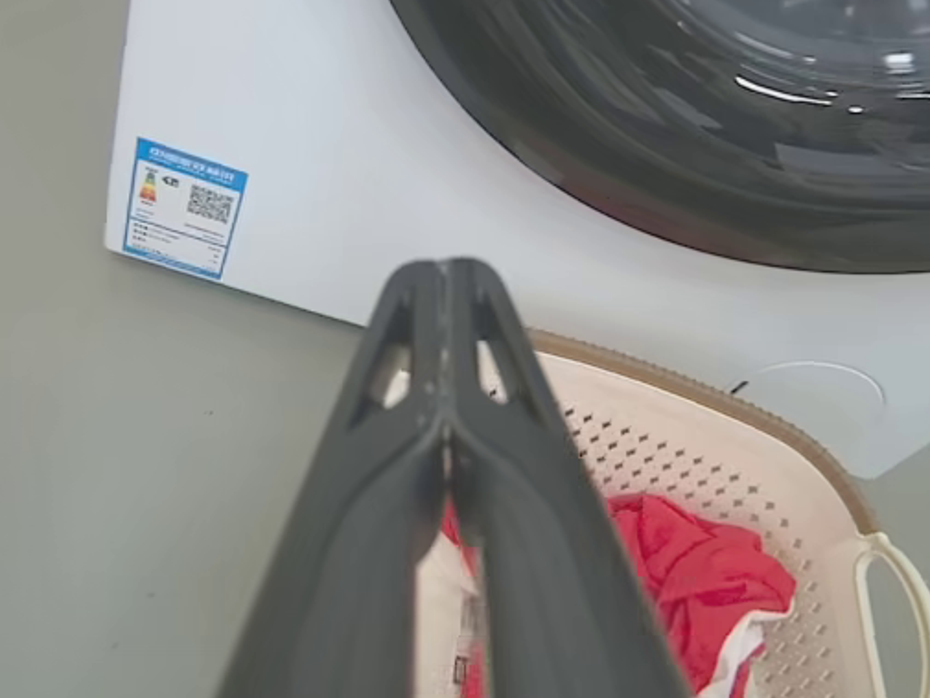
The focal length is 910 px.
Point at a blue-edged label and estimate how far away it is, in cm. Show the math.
Position in the image: (186, 190)
Opposite edges: (131, 196), (235, 223)
Apparent size = √((235 - 131)² + (223 - 196)²) = 107 px
Actual size ≈ 6.7 cm
Depth = focal length × actual size / apparent size = 910 × 6.7 / 107 = 57.0 cm
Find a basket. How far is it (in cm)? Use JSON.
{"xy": [676, 442], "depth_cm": 61.0}
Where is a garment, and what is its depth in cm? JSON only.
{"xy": [719, 586], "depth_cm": 54.2}
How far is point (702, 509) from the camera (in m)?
0.623
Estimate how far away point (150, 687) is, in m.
0.497
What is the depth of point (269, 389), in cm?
64.2
